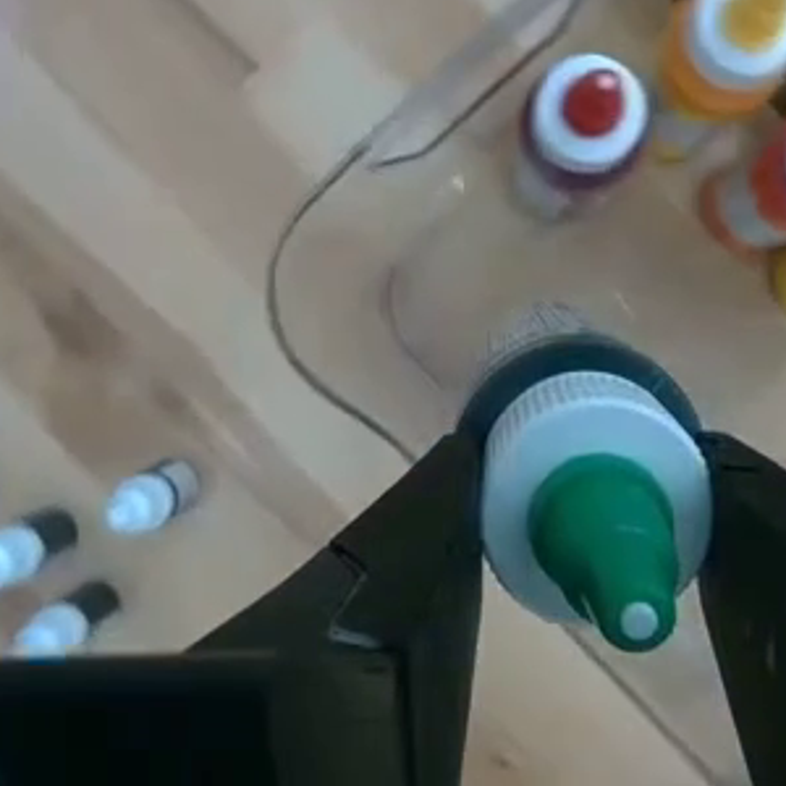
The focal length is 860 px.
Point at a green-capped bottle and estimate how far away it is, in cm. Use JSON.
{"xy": [596, 493], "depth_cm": 8.6}
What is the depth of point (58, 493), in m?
0.30
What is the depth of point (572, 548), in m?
0.08
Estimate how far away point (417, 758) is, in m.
0.07
